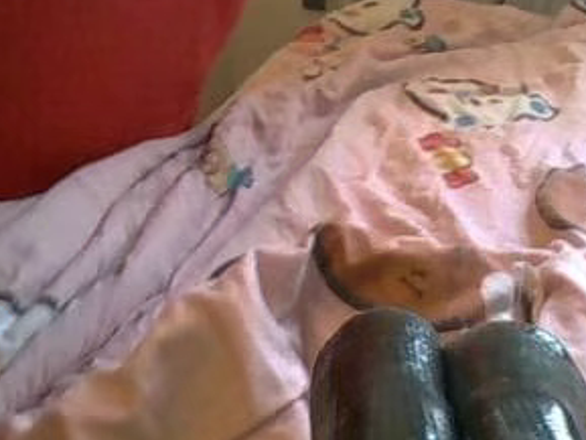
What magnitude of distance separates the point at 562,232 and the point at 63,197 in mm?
439

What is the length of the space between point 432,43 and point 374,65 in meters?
0.16

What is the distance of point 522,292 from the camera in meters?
0.55

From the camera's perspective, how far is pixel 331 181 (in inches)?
32.05

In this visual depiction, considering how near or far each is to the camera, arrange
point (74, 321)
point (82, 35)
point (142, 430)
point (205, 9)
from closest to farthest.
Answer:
point (142, 430) < point (74, 321) < point (82, 35) < point (205, 9)

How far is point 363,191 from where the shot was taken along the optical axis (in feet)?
2.66

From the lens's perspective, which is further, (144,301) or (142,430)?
(144,301)

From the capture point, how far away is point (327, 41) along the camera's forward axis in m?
1.27

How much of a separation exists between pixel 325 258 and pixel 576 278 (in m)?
0.18

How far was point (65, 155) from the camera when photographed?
28.24 inches

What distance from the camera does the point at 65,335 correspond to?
1.786 feet

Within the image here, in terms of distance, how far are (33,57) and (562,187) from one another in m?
0.52

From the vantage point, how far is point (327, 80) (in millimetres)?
1038

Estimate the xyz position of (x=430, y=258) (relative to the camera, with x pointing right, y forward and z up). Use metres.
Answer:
(0.092, 0.538, -0.026)

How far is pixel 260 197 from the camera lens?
789 millimetres

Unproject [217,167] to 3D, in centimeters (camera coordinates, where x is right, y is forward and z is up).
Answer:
(-7.1, 81.4, 4.9)

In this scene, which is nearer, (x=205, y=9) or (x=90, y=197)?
(x=90, y=197)

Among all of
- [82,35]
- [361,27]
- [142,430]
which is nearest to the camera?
[142,430]

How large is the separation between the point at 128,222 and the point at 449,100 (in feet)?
1.72

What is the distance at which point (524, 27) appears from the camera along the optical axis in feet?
4.24

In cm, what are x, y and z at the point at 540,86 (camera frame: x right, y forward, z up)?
(33.9, 111.1, 18.3)

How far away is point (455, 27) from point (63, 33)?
799 millimetres

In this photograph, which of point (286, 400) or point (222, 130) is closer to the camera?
point (286, 400)
